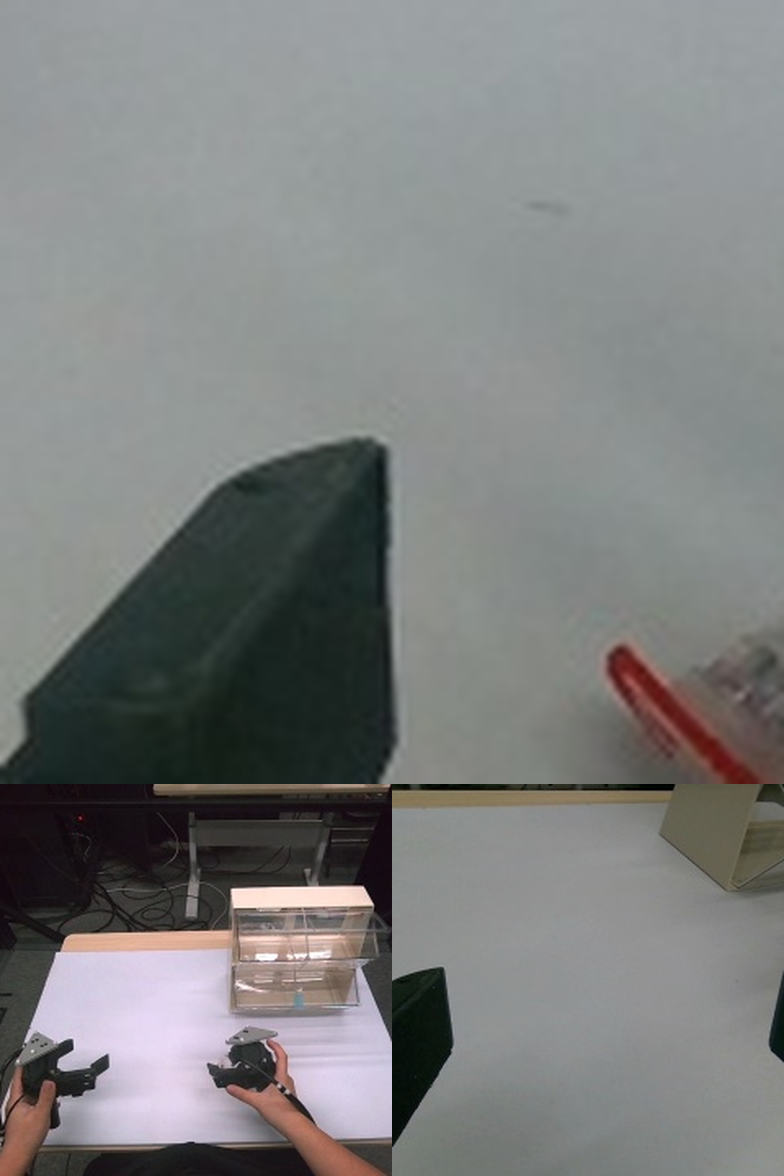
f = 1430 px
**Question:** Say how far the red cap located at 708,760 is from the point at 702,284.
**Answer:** roughly 0.063 m

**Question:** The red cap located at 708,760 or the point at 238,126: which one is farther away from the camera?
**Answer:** the point at 238,126

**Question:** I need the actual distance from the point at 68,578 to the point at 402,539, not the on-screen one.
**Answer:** roughly 0.038 m

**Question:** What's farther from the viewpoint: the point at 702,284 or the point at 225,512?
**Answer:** the point at 702,284

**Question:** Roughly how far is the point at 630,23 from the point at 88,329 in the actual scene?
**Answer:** roughly 0.081 m

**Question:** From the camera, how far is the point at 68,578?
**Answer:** roughly 0.169 m

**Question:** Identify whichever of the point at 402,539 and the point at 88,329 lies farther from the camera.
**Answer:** the point at 88,329

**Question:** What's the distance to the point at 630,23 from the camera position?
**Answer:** roughly 0.193 m

